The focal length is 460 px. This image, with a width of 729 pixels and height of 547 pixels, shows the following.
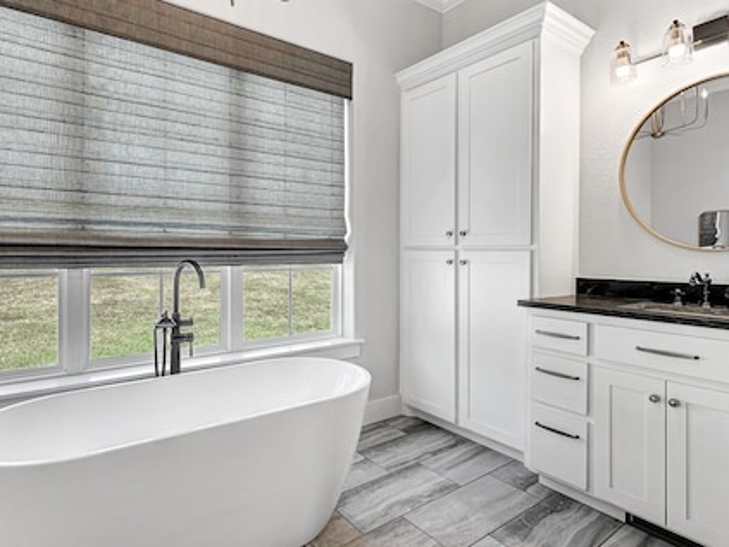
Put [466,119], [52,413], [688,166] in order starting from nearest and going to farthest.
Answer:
[52,413] → [688,166] → [466,119]

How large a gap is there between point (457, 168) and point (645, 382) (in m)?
1.47

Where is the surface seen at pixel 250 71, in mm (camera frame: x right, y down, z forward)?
(-620, -1101, 2470)

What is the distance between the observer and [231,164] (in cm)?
245

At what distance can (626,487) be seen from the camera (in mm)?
1944

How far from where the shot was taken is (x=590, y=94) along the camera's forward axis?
2.53 m

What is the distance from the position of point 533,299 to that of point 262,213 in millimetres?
1508

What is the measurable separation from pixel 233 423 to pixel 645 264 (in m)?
2.11

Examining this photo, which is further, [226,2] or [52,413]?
[226,2]

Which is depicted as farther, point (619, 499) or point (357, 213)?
point (357, 213)

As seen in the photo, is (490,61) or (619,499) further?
(490,61)

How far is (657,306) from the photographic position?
2121 mm

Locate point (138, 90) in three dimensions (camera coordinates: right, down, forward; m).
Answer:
(-1.07, -0.87, 2.15)

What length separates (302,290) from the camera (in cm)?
290

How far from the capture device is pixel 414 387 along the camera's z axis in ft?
10.2

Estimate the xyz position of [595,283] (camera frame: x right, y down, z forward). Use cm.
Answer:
(125, 5, 255)

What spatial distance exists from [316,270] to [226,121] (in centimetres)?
104

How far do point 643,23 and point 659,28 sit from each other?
3.5 inches

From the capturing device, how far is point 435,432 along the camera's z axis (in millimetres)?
2976

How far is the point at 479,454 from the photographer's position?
2.66 meters

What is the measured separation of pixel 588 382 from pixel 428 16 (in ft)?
8.89

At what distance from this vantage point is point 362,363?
3.04 metres

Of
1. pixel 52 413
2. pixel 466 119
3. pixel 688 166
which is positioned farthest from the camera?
pixel 466 119
